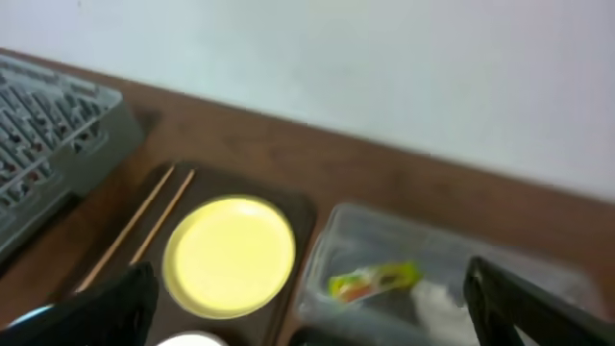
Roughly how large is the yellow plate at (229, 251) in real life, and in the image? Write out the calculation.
Physical span ≈ 19.0 cm
Opposite edges: (163, 279), (293, 236)
Apparent span = √((293 − 163)² + (279 − 236)²) = 137 px
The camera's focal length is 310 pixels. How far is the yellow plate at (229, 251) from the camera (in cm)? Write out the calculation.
Distance from the camera = focal length × physical span ÷ apparent span = 310 × 19.0 ÷ 137 = 43.0 cm
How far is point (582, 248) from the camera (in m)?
0.51
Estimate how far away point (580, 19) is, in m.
0.40
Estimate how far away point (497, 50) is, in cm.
45.3
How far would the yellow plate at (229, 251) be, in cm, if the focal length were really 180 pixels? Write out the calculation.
Distance from the camera = focal length × physical span ÷ apparent span = 180 × 19.0 ÷ 137 = 25.0 cm
